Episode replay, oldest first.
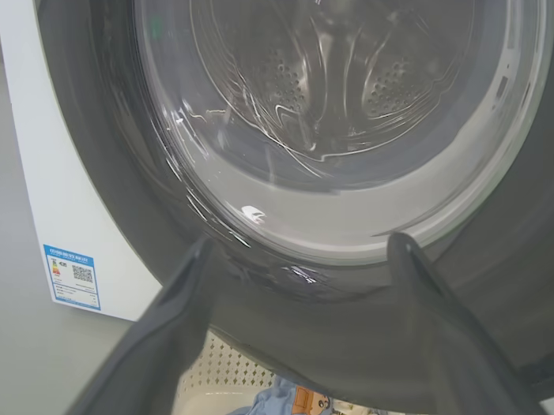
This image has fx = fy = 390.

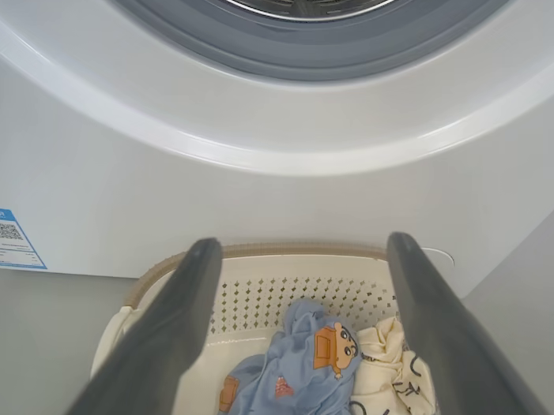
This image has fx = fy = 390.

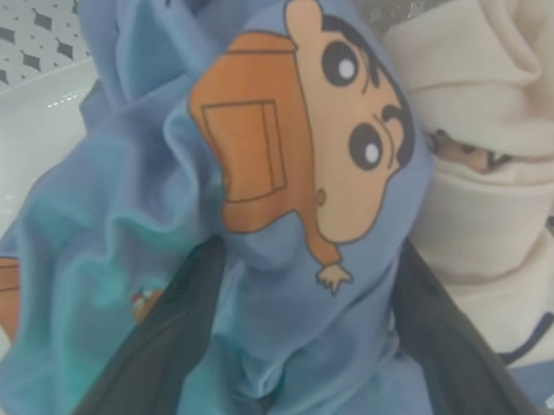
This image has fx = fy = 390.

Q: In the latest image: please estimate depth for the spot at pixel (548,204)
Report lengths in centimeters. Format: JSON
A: {"result_cm": 8.1}
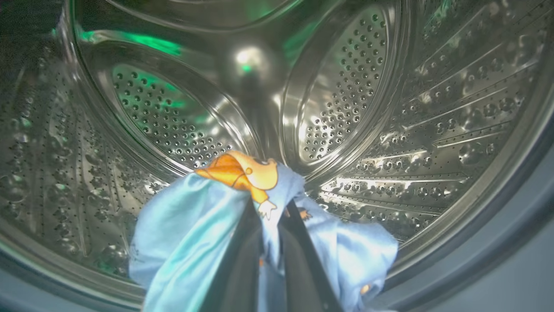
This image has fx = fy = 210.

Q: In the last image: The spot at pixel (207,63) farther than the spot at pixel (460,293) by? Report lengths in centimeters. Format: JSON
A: {"result_cm": 17.0}
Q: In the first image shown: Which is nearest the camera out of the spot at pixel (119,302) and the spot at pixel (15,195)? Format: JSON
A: {"result": "spot at pixel (119,302)"}
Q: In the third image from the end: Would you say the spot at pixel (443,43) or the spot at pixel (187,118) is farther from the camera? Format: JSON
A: {"result": "spot at pixel (187,118)"}
